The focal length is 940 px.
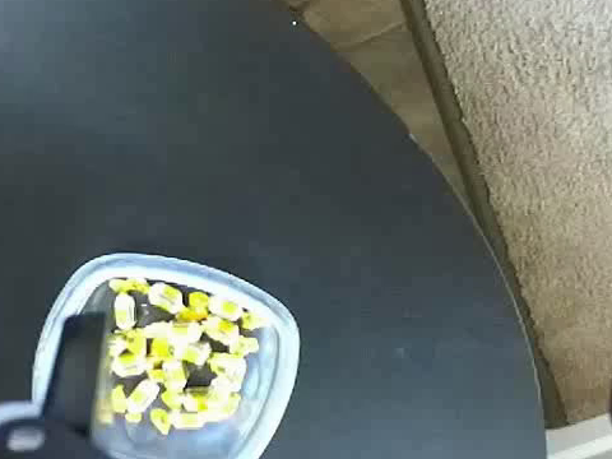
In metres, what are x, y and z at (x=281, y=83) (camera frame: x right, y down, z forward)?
(-0.018, -0.097, 0.631)

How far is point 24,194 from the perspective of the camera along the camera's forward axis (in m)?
0.64

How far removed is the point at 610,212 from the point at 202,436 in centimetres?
93.5

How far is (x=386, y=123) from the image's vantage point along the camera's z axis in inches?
25.47

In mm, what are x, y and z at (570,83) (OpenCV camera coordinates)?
(363, -202, 1370)

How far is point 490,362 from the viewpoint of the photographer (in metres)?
0.72

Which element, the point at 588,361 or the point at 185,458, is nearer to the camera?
the point at 185,458

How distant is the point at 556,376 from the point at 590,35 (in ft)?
1.76

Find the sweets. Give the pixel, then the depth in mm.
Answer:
(184, 357), 667 mm

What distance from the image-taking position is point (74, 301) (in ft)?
2.14

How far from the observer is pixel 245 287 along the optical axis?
2.149 ft

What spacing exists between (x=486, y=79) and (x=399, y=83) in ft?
0.39

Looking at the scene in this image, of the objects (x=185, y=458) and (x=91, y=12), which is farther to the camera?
(x=185, y=458)

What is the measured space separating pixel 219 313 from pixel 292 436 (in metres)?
0.14

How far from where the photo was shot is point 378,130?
64.9 centimetres

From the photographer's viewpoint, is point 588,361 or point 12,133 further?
point 588,361

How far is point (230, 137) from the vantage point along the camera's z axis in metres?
0.64

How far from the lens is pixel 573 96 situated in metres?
1.38
